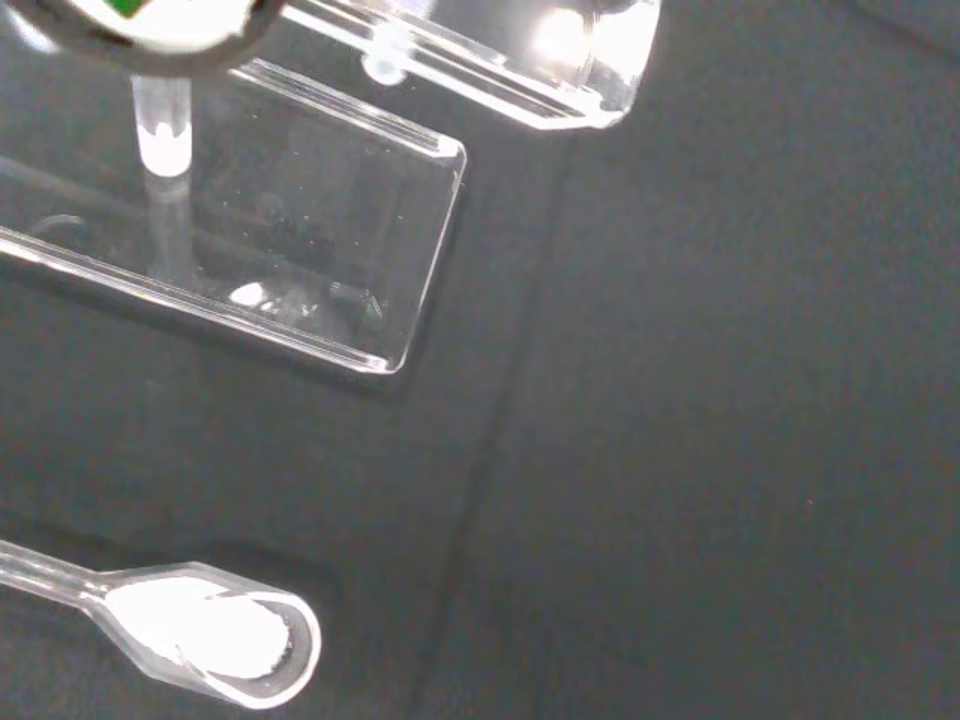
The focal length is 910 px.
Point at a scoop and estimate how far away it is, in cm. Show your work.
Pixel: (201, 629)
Edges: (137, 665), (170, 566)
Apparent size = √((170 − 137)² + (665 − 566)²) = 104 px
Physical size ≈ 3.0 cm
Distance = focal length × physical size ÷ apparent size = 910 × 3.0 ÷ 104 = 26.2 cm
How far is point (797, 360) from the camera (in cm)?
38.4
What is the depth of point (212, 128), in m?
0.328
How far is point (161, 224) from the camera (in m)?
0.316
